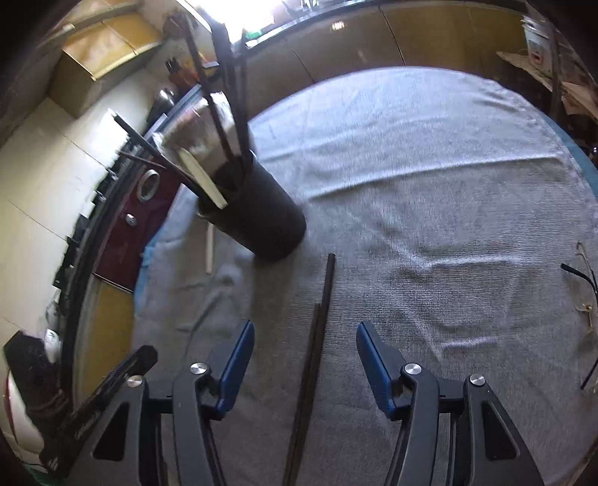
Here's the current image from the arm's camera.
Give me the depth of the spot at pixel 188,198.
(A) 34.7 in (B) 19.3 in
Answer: B
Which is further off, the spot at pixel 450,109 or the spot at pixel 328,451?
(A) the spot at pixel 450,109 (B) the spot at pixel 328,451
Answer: A
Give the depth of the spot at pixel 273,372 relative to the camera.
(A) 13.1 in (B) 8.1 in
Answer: B
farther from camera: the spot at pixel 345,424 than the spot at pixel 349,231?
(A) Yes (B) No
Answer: B
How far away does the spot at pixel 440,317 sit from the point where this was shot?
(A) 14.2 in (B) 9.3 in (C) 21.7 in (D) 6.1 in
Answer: D
